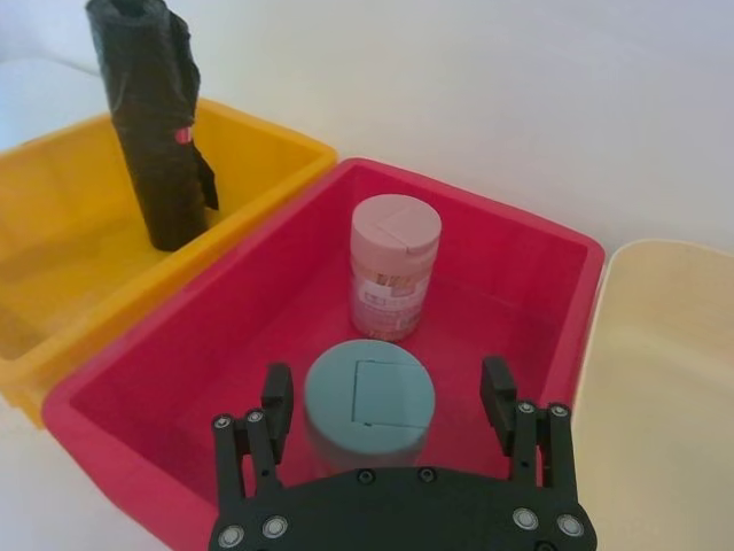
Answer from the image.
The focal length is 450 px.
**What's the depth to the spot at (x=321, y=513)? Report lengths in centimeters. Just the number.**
10.5

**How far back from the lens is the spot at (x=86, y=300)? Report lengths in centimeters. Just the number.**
30.3

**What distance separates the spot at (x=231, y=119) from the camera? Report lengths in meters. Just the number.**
0.357

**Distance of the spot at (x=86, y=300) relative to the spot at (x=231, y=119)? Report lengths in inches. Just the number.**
6.7

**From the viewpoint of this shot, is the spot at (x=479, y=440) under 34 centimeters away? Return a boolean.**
true

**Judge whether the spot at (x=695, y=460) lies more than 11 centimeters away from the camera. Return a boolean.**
true

